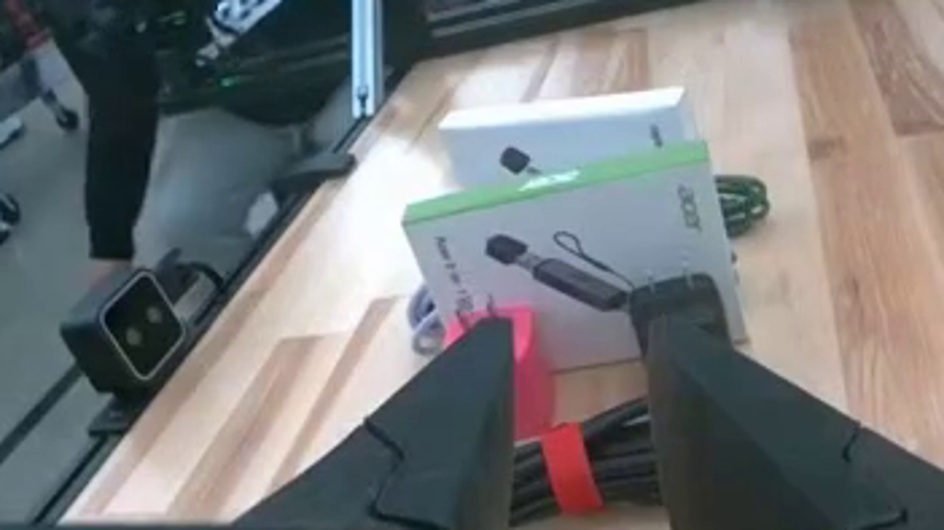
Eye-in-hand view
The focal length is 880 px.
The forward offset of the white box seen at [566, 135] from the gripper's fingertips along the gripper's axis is 0.269 m.
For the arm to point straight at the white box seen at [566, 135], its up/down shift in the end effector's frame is 0.052 m down.
